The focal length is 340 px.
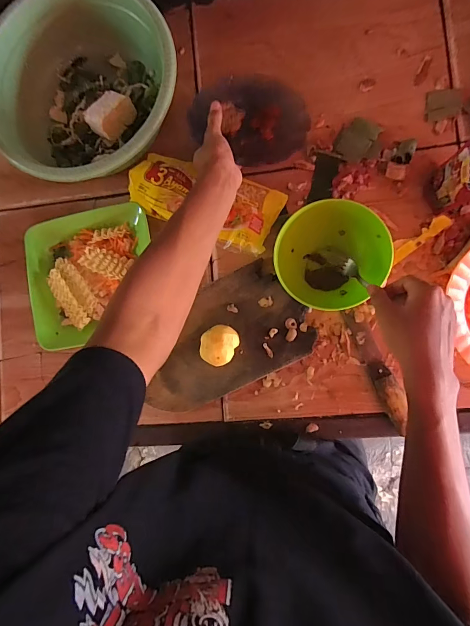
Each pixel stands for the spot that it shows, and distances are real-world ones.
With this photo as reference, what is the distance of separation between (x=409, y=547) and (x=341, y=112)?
0.602m

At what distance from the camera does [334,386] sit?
1.765 ft

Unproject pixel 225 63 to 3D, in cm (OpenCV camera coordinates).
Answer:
(-1.7, -43.1, 59.5)

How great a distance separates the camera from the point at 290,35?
0.587 m

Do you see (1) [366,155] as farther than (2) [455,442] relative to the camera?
Yes

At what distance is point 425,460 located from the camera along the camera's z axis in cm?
34.7

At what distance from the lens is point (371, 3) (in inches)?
22.33

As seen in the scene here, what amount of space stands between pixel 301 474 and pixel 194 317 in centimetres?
27.2

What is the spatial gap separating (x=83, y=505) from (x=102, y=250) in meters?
0.465

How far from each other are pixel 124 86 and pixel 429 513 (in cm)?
75.0

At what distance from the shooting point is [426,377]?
1.115 feet

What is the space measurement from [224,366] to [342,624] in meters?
0.356

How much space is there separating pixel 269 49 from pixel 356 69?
0.151m

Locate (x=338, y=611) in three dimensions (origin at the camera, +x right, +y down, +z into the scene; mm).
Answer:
(65, 190, 221)

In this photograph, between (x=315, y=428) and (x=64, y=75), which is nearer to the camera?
(x=315, y=428)

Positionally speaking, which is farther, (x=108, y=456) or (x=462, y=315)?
(x=462, y=315)

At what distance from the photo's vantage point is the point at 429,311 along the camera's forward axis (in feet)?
1.173

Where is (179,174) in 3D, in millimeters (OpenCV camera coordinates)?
(-88, -219, 541)

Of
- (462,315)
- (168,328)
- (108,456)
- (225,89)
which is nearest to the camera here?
(108,456)

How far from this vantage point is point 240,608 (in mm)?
196

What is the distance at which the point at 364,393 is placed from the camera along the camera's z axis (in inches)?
20.80

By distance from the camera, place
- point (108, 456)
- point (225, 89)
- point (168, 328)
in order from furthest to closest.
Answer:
point (225, 89) → point (168, 328) → point (108, 456)

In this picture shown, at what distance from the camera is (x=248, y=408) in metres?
0.545
